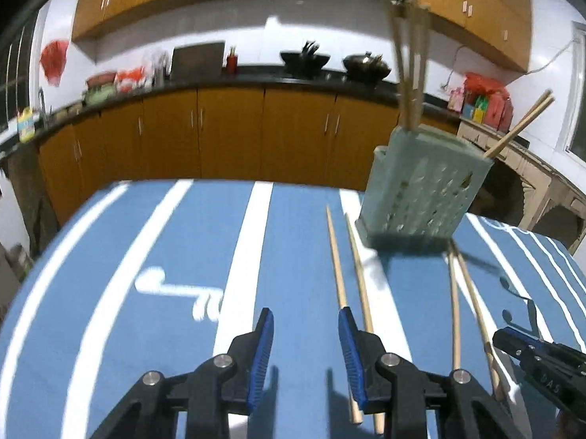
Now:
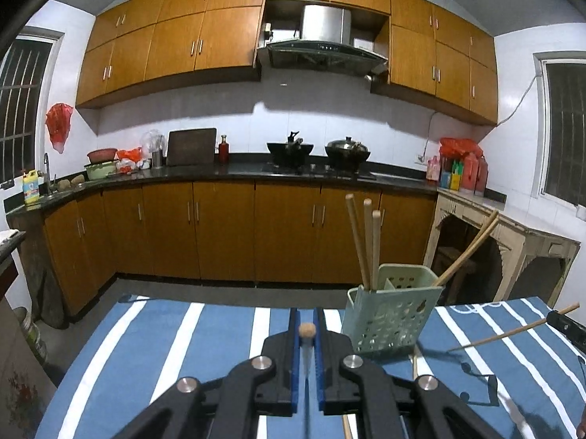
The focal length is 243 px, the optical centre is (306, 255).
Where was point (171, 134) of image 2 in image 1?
[176, 50]
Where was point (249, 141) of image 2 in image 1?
[260, 55]
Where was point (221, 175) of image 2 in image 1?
[228, 82]
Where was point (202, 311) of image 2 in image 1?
[190, 186]
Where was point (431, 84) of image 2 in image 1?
[460, 16]
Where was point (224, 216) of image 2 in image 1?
[230, 123]
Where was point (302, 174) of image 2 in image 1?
[317, 82]
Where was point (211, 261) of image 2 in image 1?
[214, 172]
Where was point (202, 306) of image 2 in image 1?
[190, 182]
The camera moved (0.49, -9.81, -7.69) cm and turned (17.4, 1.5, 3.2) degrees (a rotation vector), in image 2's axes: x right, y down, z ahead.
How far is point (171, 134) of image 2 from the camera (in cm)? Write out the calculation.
In image 1: (176, 50)
Lens distortion: too large to triangulate
Depth ≈ 159.5 cm
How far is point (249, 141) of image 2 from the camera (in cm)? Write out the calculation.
In image 1: (260, 55)
Lens distortion: too large to triangulate
Depth ≈ 174.3 cm
